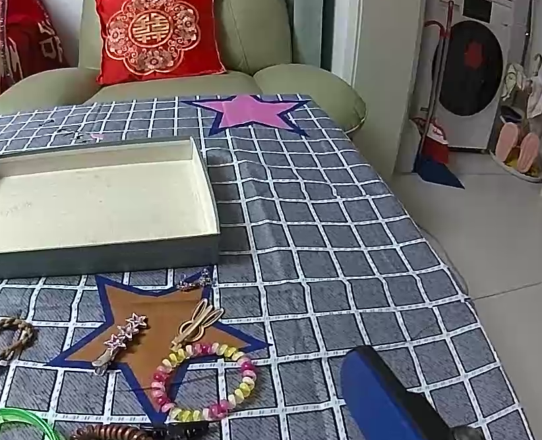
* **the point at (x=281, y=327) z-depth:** 316 mm.
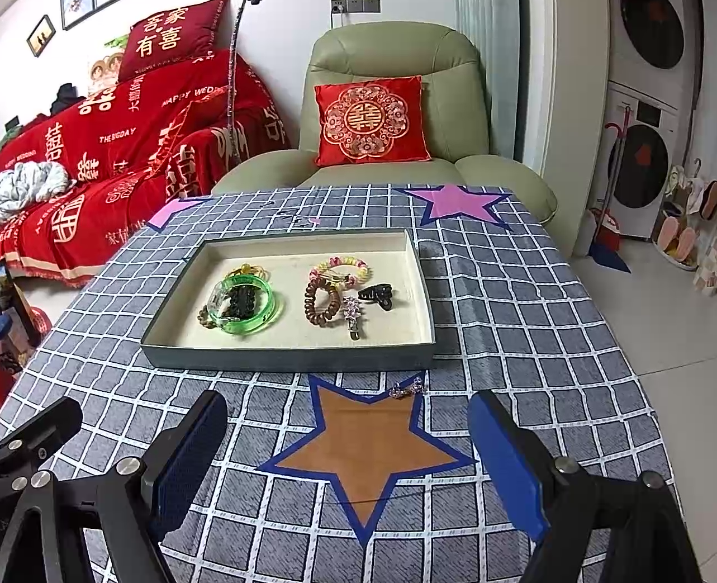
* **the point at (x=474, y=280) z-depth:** 411 mm.
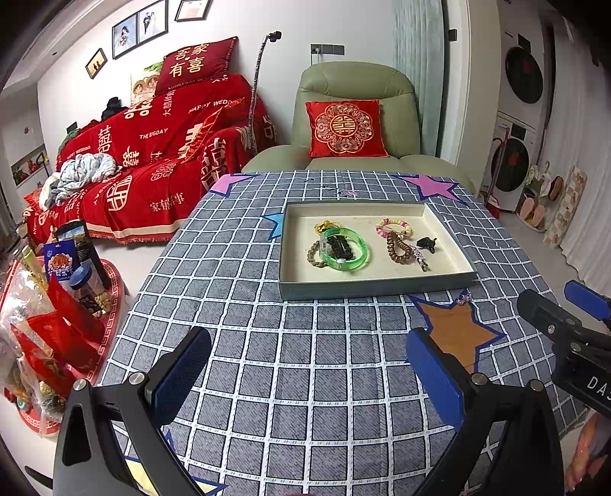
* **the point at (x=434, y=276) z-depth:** 282 mm.
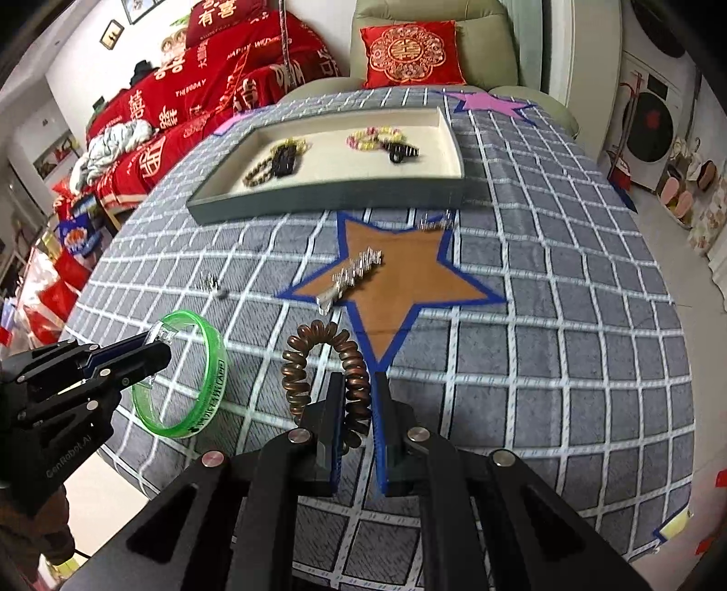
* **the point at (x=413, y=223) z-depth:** 232 mm.
